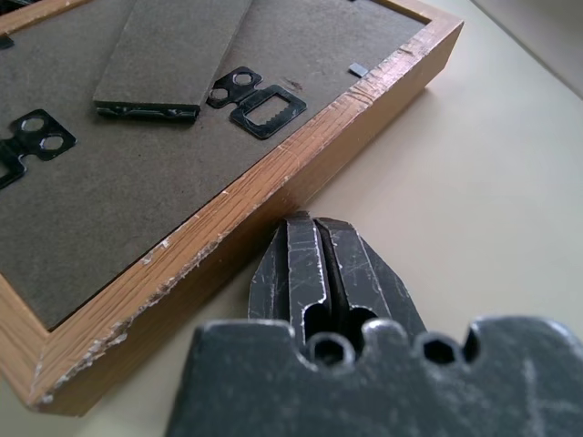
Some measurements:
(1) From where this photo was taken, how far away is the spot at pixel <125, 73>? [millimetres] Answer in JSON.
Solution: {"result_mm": 110}
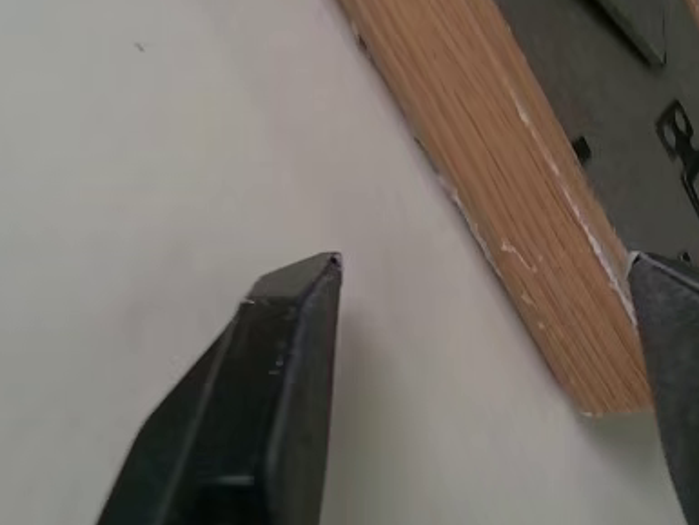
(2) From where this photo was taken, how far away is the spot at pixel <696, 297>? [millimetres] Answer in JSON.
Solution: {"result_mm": 79}
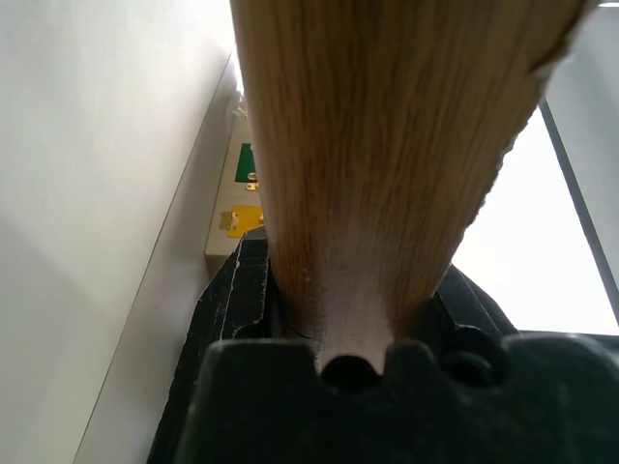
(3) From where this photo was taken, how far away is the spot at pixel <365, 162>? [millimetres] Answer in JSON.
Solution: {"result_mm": 61}
